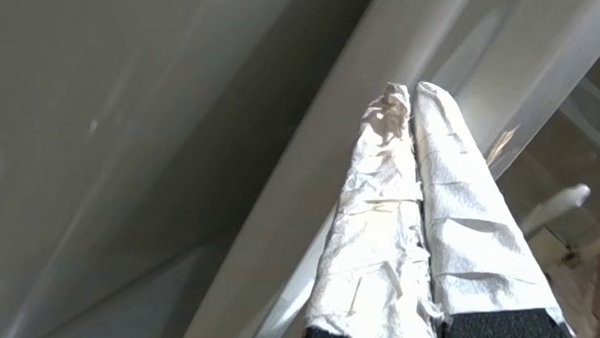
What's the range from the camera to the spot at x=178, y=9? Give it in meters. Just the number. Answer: 0.158
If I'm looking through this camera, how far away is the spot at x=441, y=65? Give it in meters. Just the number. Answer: 0.135
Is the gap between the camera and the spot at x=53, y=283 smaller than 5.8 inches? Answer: no
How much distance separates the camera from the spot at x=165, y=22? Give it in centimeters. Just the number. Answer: 16.1
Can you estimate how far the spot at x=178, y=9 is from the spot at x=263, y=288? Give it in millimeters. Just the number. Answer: 88
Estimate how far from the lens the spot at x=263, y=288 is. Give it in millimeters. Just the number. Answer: 170
